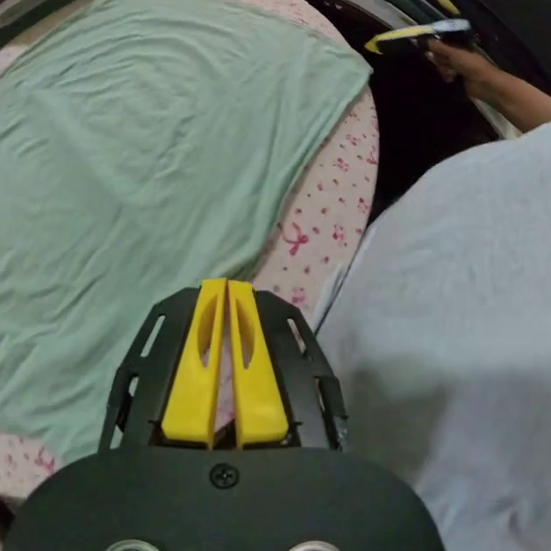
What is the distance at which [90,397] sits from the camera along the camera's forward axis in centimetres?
16.5

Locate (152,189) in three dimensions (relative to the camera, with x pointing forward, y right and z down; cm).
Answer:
(20.8, -11.5, -8.4)

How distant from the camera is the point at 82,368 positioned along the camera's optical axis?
0.17 m

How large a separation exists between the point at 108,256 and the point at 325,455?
0.726ft

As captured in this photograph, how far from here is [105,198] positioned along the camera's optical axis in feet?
0.64

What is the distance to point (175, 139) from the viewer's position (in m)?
0.22

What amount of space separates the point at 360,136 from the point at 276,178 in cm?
14.8

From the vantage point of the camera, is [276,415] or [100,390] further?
[100,390]

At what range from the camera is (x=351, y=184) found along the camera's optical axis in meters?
0.27

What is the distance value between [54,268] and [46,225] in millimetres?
49

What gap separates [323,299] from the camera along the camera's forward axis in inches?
9.30

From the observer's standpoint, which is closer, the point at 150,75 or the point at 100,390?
the point at 100,390

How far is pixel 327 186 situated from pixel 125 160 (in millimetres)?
215

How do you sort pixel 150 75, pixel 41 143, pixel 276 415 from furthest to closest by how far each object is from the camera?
pixel 150 75
pixel 41 143
pixel 276 415

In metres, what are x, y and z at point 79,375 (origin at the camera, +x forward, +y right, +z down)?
(0.164, -0.173, 0.091)

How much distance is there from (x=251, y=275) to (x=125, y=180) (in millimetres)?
156

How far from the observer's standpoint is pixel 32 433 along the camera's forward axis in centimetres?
13.2

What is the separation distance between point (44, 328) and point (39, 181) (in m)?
0.16

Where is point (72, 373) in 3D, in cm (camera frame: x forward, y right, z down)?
(16.2, -18.0, 9.0)

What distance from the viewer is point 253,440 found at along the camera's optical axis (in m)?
0.06

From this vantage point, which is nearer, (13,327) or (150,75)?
(13,327)

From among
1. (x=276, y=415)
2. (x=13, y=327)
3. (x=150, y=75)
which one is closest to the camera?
(x=276, y=415)

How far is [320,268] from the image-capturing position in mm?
241
